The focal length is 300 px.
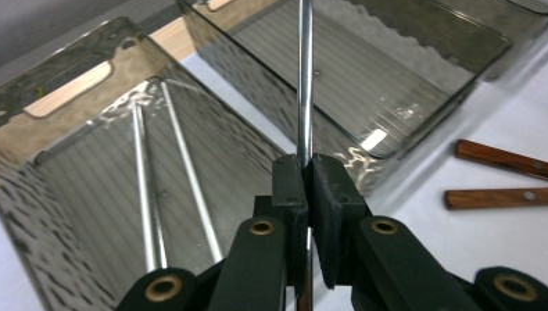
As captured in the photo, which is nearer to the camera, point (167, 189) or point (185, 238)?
point (185, 238)

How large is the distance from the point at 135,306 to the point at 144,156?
0.826ft

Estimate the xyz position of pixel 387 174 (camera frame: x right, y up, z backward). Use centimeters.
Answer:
(9.1, -1.5, -23.9)

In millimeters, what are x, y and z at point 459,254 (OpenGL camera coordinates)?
(141, -75, -223)

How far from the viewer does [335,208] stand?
7.5 centimetres

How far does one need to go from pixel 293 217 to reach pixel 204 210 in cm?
19.1

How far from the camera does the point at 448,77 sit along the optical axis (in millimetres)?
283

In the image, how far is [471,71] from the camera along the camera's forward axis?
0.260 m

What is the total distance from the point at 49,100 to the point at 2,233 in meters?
0.122

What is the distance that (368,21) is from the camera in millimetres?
320

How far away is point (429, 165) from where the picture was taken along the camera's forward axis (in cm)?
26.0

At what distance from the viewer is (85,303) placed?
0.189 metres

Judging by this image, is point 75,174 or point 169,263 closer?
point 169,263

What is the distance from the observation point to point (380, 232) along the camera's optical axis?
6.7 cm

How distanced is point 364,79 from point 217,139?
163 mm

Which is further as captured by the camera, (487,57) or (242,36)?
(242,36)

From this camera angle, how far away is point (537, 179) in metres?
0.245
